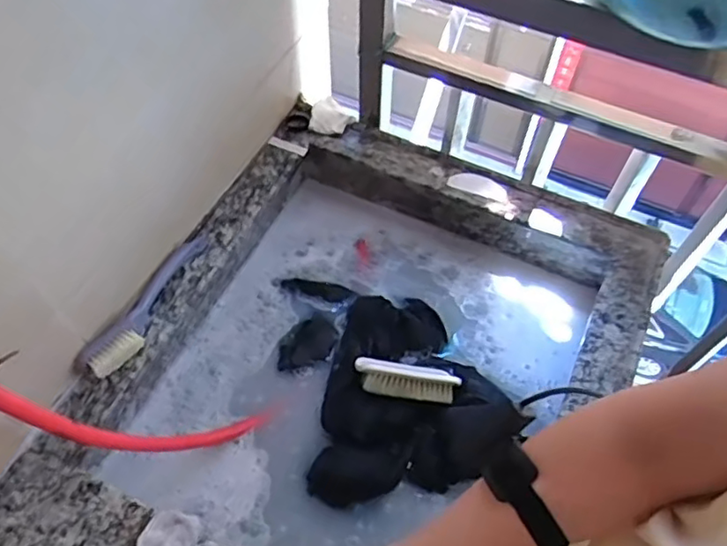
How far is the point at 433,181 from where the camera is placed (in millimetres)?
923

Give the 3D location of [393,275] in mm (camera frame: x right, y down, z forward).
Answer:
(47, 4, 977)

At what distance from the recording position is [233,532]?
2.514ft

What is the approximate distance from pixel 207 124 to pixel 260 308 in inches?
10.78

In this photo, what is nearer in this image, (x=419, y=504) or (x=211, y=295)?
(x=419, y=504)

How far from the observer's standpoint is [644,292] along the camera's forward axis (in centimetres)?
81.3

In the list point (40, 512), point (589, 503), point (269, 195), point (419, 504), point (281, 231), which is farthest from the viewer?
point (281, 231)

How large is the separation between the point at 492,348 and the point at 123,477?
1.714 feet

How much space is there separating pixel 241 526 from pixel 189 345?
266 mm

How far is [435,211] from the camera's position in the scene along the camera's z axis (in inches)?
39.54

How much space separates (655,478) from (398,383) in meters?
0.443

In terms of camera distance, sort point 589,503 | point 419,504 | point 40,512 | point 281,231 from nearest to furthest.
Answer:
point 589,503 → point 40,512 → point 419,504 → point 281,231

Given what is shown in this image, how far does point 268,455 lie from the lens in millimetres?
815

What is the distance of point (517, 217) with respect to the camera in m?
0.894

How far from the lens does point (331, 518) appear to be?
78.4cm

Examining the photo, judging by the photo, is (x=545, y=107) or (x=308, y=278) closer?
(x=545, y=107)

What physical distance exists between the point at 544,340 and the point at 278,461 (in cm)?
42.1

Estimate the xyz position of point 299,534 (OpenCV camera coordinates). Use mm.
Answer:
(-79, 323, 771)

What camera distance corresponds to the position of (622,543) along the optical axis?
0.430 metres

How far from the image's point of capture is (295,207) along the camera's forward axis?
104.2cm

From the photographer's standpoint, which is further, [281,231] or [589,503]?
[281,231]

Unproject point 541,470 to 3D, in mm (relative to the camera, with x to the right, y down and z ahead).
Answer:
(124, 137, 430)

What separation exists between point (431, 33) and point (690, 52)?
2.310ft
